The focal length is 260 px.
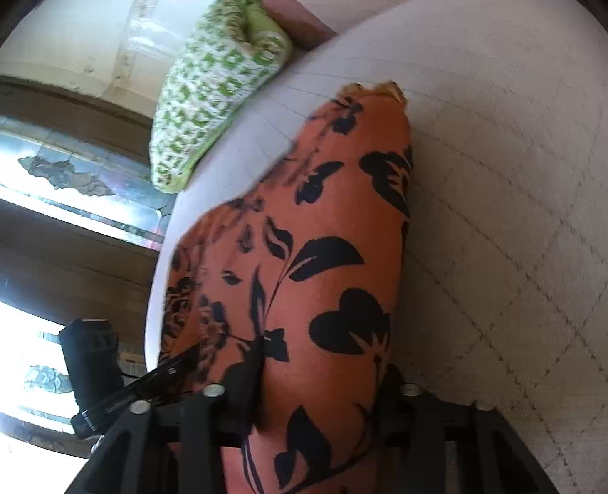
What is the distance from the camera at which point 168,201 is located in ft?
3.255

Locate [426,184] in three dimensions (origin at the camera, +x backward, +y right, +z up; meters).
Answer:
(-0.146, 0.077, 0.042)

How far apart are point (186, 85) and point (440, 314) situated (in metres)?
0.578

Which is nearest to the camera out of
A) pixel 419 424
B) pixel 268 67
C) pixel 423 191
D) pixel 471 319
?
pixel 419 424

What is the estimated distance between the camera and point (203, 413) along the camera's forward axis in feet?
0.207

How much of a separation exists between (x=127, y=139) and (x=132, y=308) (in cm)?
74.7

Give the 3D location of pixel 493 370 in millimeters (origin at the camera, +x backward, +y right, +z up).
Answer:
(-77, 81, -51)

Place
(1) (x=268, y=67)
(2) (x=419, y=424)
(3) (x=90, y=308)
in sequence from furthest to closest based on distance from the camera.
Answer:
(3) (x=90, y=308) → (1) (x=268, y=67) → (2) (x=419, y=424)

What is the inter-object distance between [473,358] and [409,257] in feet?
0.218

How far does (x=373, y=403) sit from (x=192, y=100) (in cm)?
57.7

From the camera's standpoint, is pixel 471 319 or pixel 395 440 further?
pixel 471 319

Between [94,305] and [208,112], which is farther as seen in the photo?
[94,305]

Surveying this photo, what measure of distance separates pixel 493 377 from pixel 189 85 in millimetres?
612

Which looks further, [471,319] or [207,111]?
[207,111]

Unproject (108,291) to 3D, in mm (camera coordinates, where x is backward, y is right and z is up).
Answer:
(-836, -831, -167)

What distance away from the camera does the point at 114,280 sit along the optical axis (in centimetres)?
85.6

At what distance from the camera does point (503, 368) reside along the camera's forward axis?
7.3cm

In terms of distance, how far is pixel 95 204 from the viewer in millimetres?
805

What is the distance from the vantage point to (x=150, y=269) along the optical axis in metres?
0.949

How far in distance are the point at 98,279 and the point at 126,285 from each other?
0.136m

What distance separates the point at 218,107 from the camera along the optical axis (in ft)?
1.464

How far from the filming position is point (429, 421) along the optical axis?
2.25 inches

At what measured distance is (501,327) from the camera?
83mm
